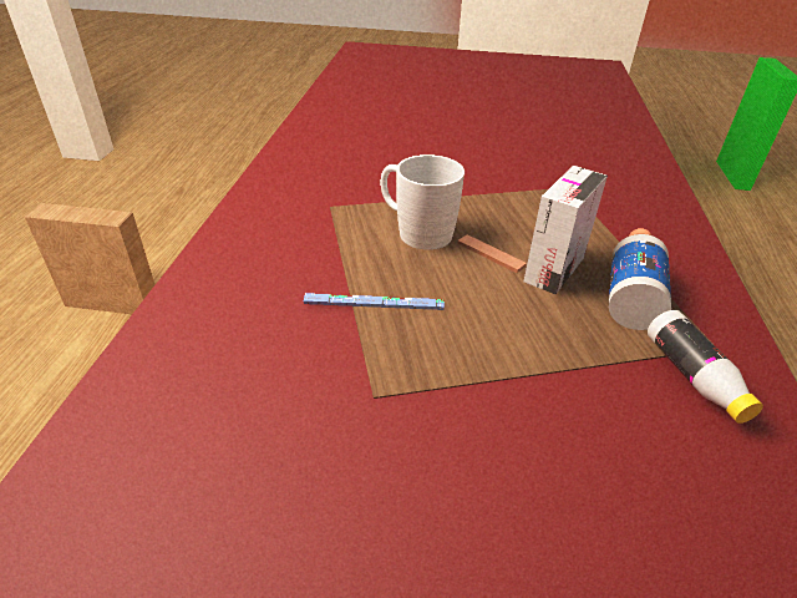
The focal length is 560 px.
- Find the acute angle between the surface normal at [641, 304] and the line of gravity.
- 90°
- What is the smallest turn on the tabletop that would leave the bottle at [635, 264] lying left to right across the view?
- 71°
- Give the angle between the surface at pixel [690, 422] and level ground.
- 0°
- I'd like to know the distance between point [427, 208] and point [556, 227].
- 17.5 cm
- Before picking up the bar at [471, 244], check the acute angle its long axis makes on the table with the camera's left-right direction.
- 42°
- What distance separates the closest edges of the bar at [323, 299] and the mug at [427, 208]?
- 11.7 cm
